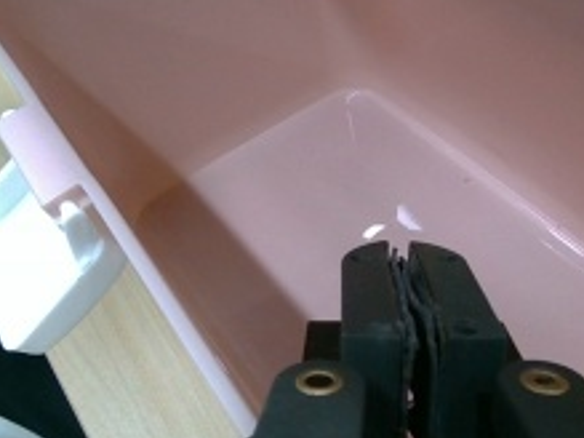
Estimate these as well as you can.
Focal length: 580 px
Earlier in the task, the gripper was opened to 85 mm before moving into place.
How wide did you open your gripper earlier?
85 mm
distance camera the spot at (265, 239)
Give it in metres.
0.260 m
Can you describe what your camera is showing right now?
A black two-fingered gripper is held over a smooth pink plastic container that looks empty, with a white plastic piece and a pale wood-look surface at the left.
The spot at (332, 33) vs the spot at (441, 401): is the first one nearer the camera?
no
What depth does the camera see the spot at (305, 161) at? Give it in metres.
0.286 m
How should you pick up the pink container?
Grip it gently by its rim
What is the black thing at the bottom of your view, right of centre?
My gripper's fingers
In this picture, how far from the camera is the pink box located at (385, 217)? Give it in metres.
0.258 m
